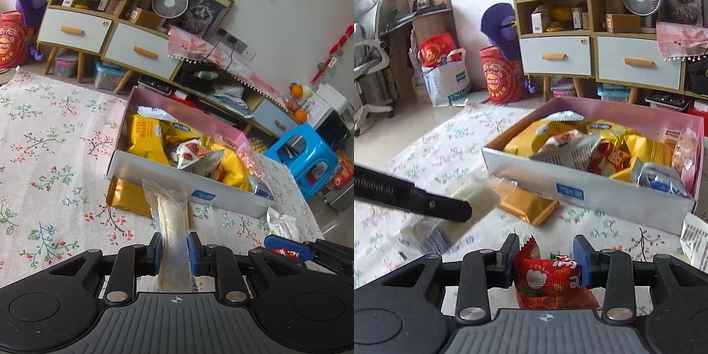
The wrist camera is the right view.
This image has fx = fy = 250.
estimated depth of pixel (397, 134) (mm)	1467
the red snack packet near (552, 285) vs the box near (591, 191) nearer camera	red snack packet
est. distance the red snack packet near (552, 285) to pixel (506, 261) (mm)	24
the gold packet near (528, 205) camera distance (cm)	27.0
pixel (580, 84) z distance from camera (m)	1.144
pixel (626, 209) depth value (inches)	8.9
